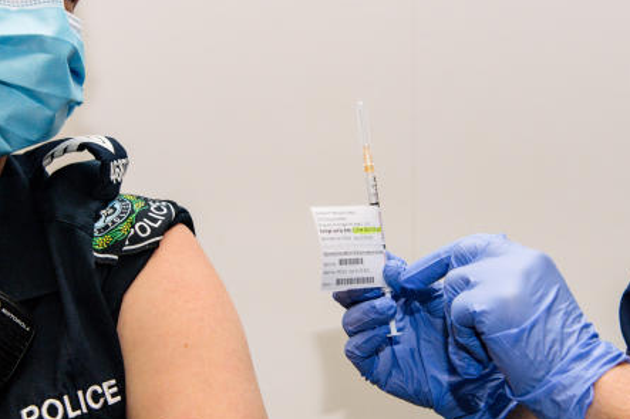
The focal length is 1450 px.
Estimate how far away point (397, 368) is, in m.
0.92
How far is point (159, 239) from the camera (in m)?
0.85
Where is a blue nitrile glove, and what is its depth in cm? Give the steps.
Location: (518, 327)
Edges: (447, 247), (589, 406)
Span in the image = sqrt((589 - 447)^2 + (406 - 247)^2) = 213 px
Actual span: about 12.0 cm
Depth = focal length * actual span / span in the image = 1450 * 12.0 / 213 = 81.7 cm
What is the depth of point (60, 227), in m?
0.86
